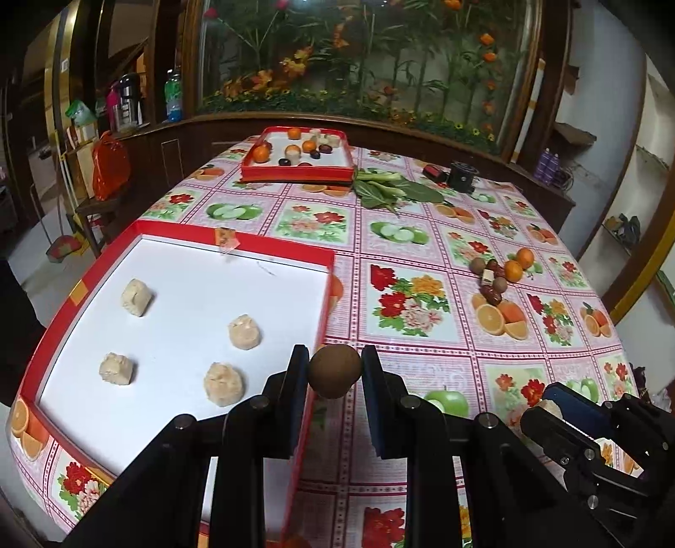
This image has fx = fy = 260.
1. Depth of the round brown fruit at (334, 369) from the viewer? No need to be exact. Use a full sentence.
From where the picture was taken, the round brown fruit at (334, 369) is about 11 centimetres away.
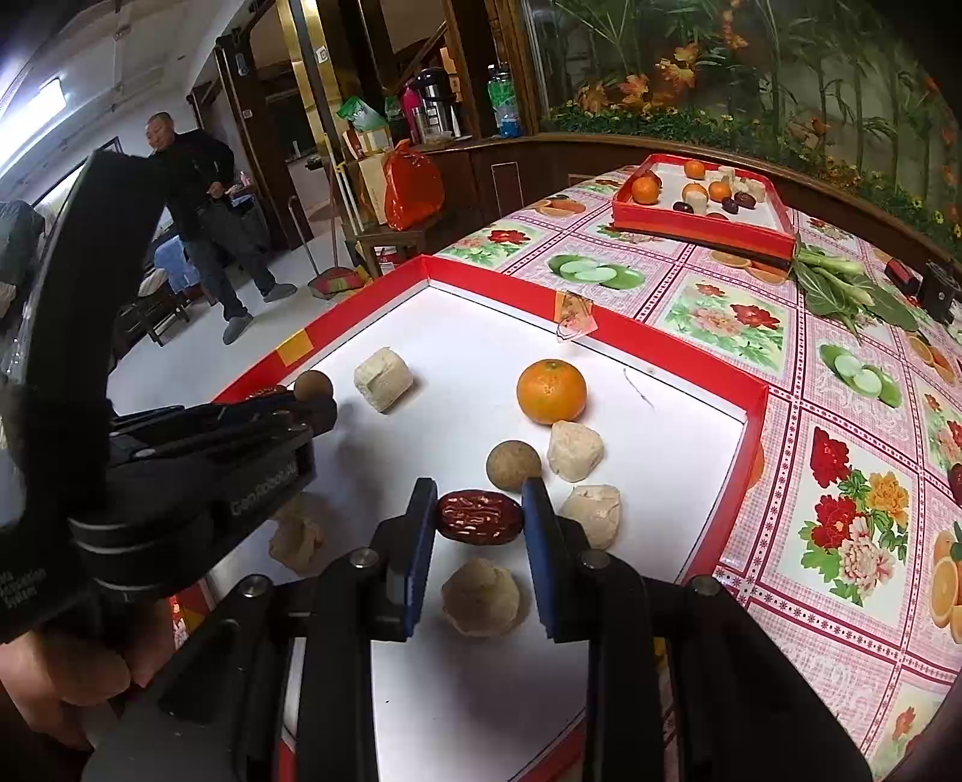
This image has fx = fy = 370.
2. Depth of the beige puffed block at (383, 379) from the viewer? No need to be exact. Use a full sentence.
From where the picture was taken, the beige puffed block at (383, 379) is about 19 centimetres away.
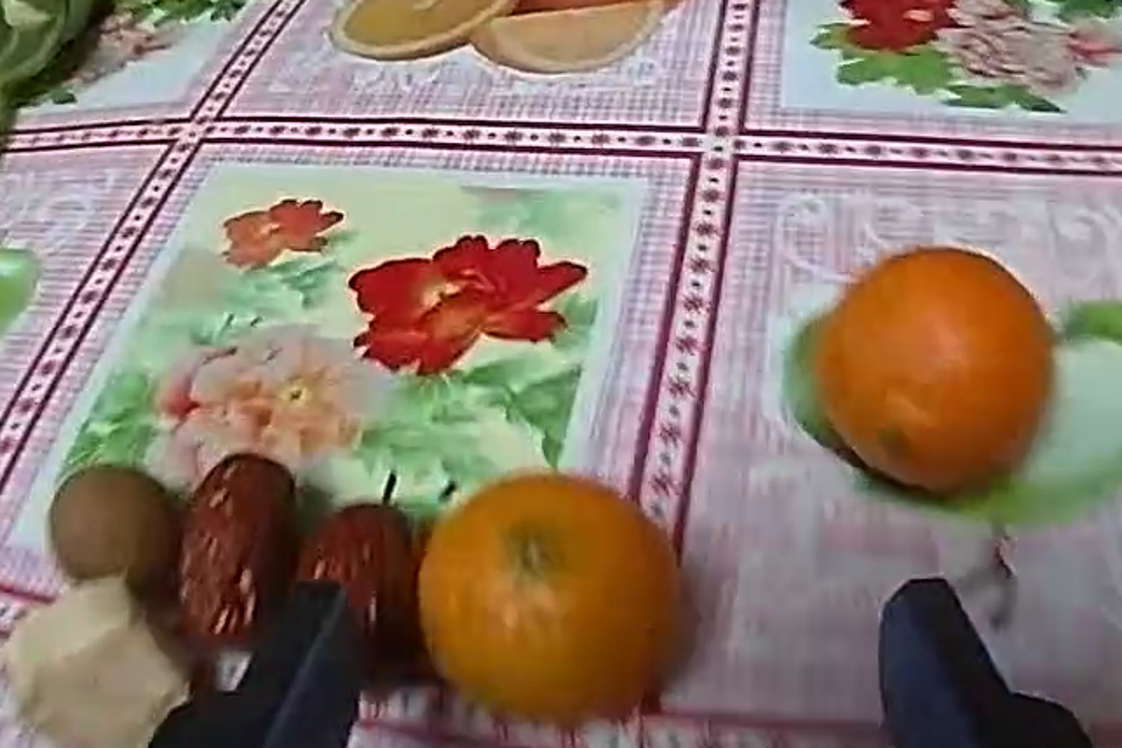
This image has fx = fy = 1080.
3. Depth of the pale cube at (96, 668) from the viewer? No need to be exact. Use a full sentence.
From where the picture was taken, the pale cube at (96, 668) is about 13 centimetres away.
